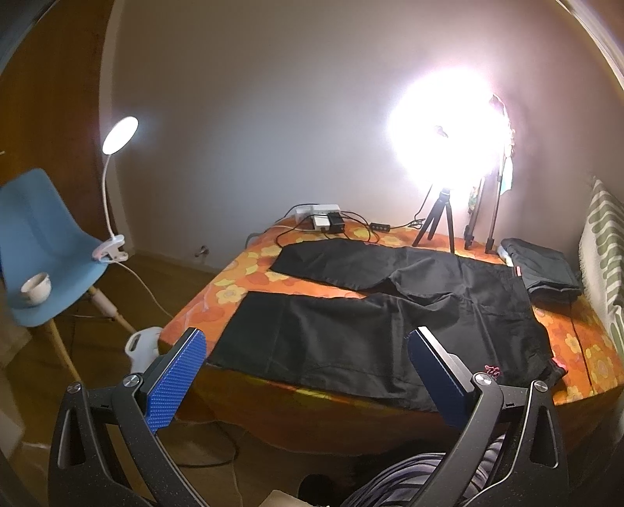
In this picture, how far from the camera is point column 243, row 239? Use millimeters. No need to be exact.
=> 1004
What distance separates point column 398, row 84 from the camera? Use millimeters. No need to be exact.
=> 542
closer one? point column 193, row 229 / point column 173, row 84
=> point column 173, row 84
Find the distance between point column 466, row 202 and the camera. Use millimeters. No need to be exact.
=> 648
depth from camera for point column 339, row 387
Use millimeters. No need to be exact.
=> 284
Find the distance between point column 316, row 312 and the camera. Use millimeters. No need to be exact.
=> 422
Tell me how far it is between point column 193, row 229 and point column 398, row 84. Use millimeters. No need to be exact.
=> 1064
